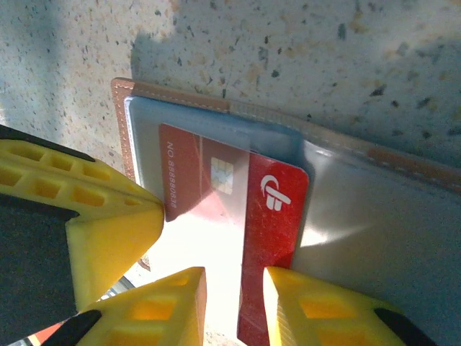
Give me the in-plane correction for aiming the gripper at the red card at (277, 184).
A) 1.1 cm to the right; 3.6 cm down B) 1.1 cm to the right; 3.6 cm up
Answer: B)
